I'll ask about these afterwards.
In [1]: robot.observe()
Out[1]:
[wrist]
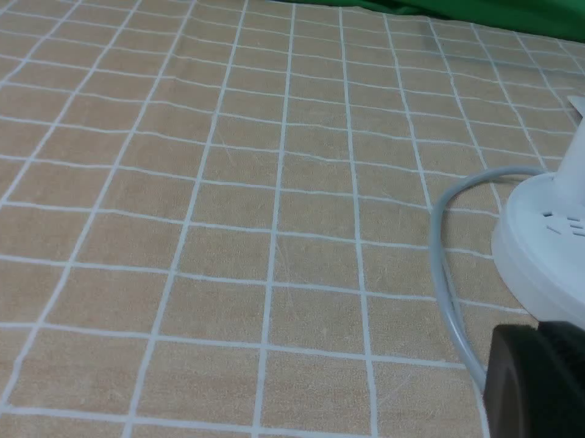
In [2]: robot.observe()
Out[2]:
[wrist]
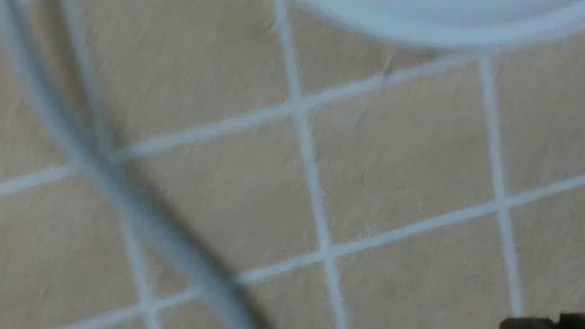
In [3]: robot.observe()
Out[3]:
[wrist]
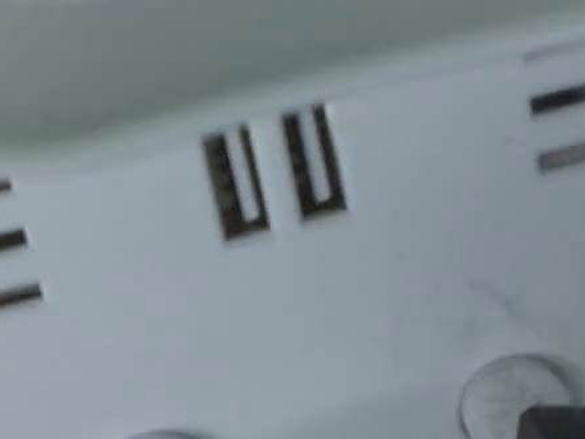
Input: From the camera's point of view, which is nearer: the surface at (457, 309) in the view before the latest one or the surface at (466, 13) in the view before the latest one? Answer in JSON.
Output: {"estimate": "surface at (466, 13) in the view before the latest one"}
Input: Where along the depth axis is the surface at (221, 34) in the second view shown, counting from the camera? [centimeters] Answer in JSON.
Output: {"estimate_cm": 19.6}
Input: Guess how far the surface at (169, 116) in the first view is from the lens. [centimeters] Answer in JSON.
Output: {"estimate_cm": 41.0}
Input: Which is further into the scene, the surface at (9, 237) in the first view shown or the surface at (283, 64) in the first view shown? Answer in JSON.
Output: {"estimate": "surface at (283, 64) in the first view shown"}
